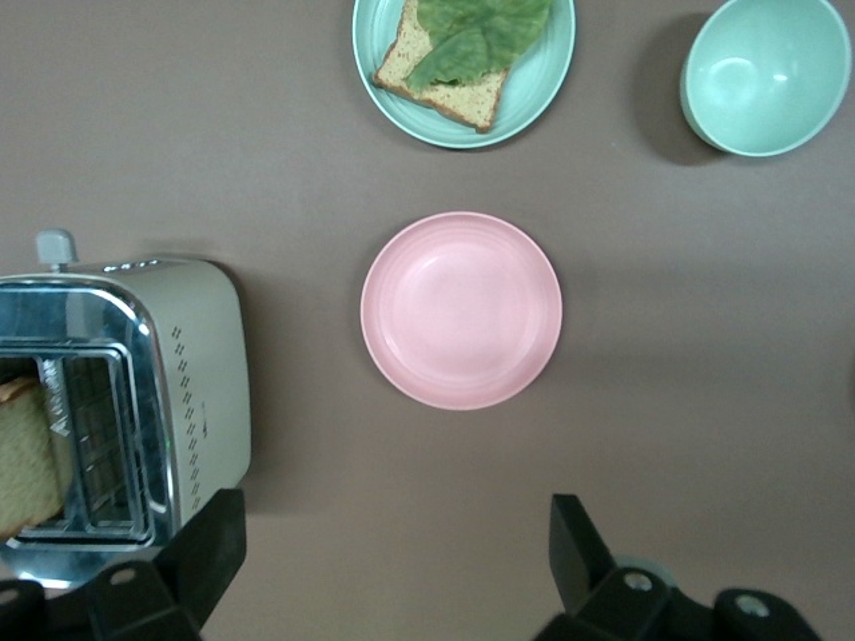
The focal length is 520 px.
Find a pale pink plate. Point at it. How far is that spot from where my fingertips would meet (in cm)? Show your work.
Where the fingertips would meet: pixel (399, 522), depth ≈ 16.4 cm
Pale pink plate: pixel (461, 309), depth ≈ 53.2 cm
Forward = object depth − fingertip depth = 53.2 − 16.4 = 36.8 cm
Right of the fingertips ≈ 4.1 cm
Down from the fingertips ≈ -8.0 cm
Straight-line distance = √(forward² + right² + down²) = √(36.8² + 4.1² + (-8.0)²) = 37.9 cm
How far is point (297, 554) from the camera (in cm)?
59.6
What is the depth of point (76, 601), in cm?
10.4
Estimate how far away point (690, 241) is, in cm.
51.2
